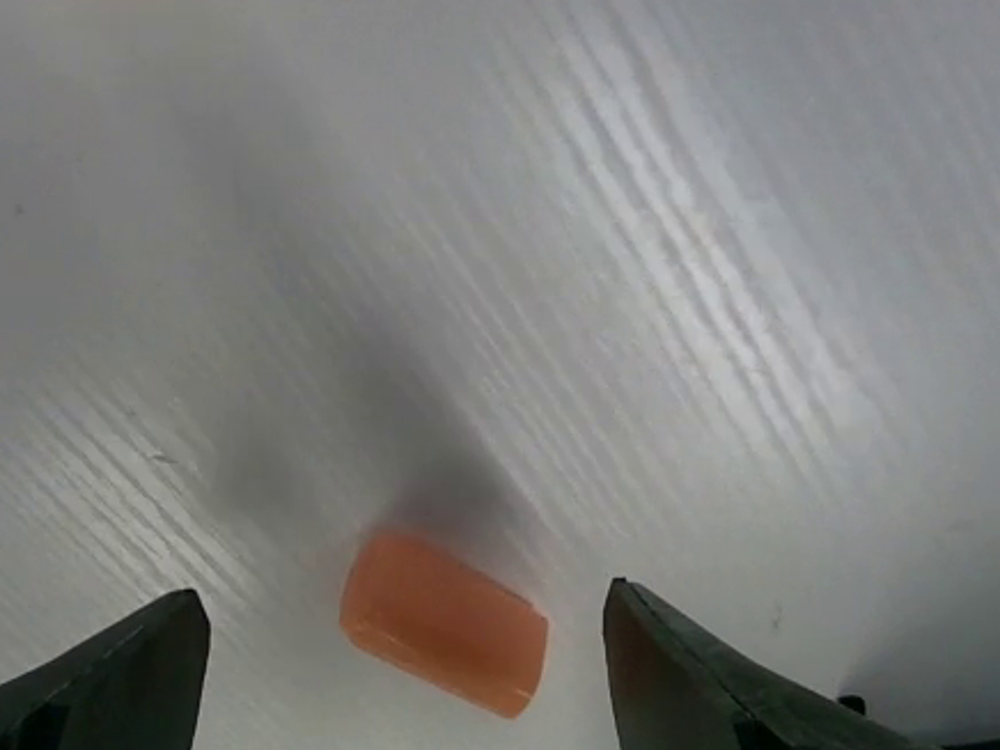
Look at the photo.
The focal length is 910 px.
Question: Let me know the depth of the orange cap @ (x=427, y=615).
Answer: 17.7cm

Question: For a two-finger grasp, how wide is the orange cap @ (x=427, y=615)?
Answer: 2.4cm

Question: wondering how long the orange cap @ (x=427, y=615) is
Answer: 4.3cm

